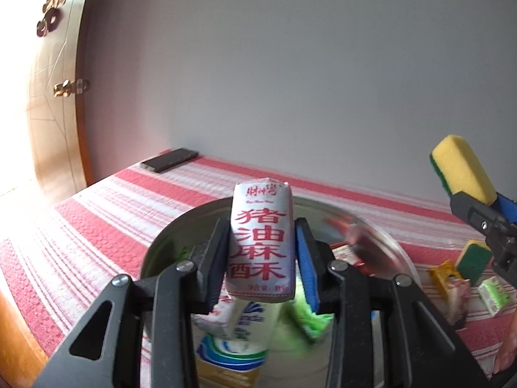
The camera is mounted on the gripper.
If fog creeps into the image from the bottom edge, which of the white snack packet near (260, 272) or the dark phone is swallowed first?
A. the dark phone
B. the white snack packet
B. the white snack packet
If the dark phone tows the white snack packet near (260, 272) behind it, which way is the pair heading in the image, left or right?
A. left
B. right
A. left
Would the dark phone need a longer hook than the white snack packet near (260, 272) to pull it in to the camera?
A. no
B. yes
B. yes
Using only one horizontal arrow key, which one, left or right, walks a crosshair from the dark phone onto the white snack packet near (260, 272)?
A. left
B. right
B. right
In a depth map coloured red for near and blue for far, would the white snack packet near (260, 272) be bluer than the dark phone?
A. no
B. yes
A. no
